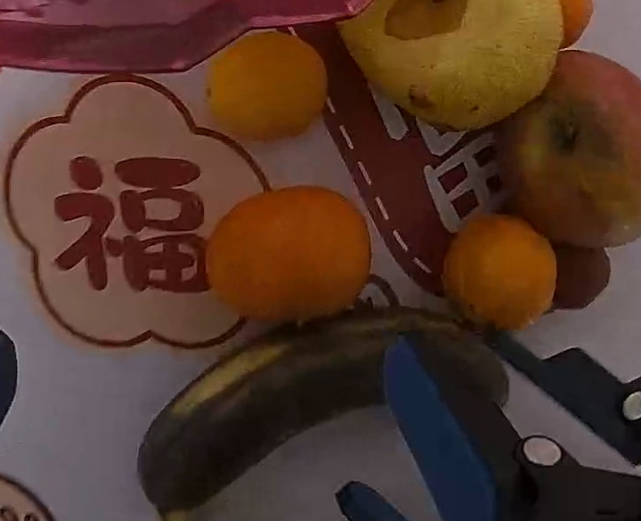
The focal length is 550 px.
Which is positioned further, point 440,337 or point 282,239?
point 440,337

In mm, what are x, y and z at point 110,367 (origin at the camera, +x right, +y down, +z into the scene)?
(-66, 36, 165)

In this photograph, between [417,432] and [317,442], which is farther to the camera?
[317,442]

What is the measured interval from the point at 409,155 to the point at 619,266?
126mm

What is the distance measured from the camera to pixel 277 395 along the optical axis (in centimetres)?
15.1

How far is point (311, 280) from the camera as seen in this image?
144 millimetres

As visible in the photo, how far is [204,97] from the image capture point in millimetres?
165

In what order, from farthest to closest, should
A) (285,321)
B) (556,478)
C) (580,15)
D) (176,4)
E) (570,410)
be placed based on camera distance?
(580,15)
(285,321)
(570,410)
(176,4)
(556,478)

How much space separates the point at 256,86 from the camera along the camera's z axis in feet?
0.474

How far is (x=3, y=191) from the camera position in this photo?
0.485 feet

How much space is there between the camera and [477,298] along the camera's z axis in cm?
17.1

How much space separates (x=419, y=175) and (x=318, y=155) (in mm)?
39

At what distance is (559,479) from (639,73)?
0.229m

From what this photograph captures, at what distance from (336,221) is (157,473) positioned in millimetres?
92

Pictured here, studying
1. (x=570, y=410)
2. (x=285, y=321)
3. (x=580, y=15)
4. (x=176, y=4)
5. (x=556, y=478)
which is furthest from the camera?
(x=580, y=15)

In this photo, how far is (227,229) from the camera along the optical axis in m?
0.143

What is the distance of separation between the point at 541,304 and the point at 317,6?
123mm

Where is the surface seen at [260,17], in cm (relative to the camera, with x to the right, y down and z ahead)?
(-1.1, -4.8, 10.1)

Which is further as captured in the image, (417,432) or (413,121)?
(413,121)

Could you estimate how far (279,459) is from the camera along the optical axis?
7.41 inches

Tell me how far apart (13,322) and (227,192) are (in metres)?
0.081

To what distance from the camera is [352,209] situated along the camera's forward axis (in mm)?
150

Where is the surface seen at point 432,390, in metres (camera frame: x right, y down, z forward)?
(0.022, 0.024, 0.100)
